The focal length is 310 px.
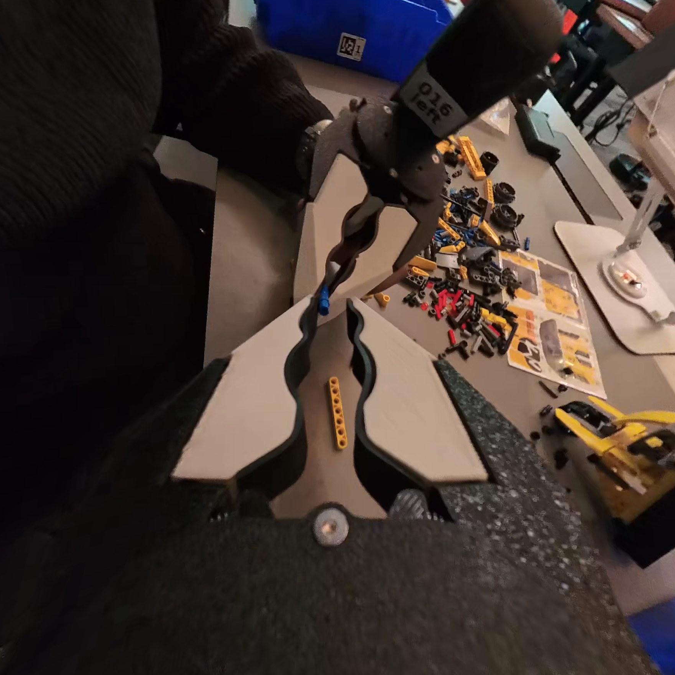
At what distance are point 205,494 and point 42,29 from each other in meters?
0.22

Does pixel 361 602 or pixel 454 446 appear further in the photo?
pixel 454 446

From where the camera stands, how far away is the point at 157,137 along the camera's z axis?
87.3 centimetres

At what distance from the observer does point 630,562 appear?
0.27 m

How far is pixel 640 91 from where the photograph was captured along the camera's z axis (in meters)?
0.40

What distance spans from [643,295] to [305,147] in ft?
1.67

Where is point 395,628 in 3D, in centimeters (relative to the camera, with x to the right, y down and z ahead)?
(0.8, 3.9, 4.3)

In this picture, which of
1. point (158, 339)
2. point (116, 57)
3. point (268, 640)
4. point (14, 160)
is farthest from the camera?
point (158, 339)

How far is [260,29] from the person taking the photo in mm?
486

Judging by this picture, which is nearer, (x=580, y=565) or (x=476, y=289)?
(x=580, y=565)

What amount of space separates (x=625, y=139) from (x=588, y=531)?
427.2 cm

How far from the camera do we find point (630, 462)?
0.25 meters

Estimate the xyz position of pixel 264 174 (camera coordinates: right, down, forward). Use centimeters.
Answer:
(-8.1, -18.0, 33.6)

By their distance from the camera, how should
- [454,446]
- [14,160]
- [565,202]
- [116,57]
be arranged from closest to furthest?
[454,446] → [14,160] → [116,57] → [565,202]

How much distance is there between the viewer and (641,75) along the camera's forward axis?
0.40 m

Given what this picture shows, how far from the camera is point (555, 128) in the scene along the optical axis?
66.1cm

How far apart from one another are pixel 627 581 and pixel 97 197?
1.631ft

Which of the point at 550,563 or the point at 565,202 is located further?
the point at 565,202

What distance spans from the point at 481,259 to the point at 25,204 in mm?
412

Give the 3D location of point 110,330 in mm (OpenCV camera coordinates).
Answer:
(-165, -6, 225)

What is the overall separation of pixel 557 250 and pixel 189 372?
51.9 centimetres

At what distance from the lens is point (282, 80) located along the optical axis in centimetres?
27.7

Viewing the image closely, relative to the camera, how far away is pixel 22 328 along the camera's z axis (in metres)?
0.17
